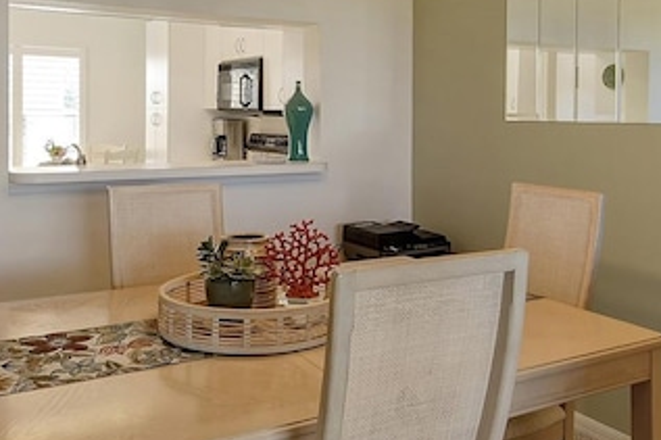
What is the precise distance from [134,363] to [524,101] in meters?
2.13

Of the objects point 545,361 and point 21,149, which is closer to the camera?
point 545,361

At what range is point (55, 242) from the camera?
2.81 m

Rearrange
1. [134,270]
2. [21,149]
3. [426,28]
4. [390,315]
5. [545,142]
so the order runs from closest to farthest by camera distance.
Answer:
[390,315] < [134,270] < [545,142] < [426,28] < [21,149]

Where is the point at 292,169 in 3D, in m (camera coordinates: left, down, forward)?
(0.18, -0.24, 3.24)

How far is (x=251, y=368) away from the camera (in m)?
1.45

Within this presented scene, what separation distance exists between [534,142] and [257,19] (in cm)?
138

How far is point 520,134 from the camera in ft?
9.84

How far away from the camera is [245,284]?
1589mm

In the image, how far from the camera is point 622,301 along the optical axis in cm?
269

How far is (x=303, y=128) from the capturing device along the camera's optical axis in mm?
3339

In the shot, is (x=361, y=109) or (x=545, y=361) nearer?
(x=545, y=361)

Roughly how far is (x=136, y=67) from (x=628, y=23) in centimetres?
555

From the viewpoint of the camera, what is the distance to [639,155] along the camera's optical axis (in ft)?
8.34

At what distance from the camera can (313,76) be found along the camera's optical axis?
3.39 metres

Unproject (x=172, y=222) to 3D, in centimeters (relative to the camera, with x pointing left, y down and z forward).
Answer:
(54, 0, 230)

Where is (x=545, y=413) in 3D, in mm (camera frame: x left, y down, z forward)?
(-574, 512, 1909)

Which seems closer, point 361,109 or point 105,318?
point 105,318

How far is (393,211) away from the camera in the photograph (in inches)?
144

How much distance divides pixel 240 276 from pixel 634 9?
1874 mm

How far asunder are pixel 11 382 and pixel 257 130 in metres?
3.90

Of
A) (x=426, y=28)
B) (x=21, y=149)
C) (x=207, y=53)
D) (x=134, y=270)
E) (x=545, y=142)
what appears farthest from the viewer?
(x=21, y=149)

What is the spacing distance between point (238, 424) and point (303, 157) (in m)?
2.29
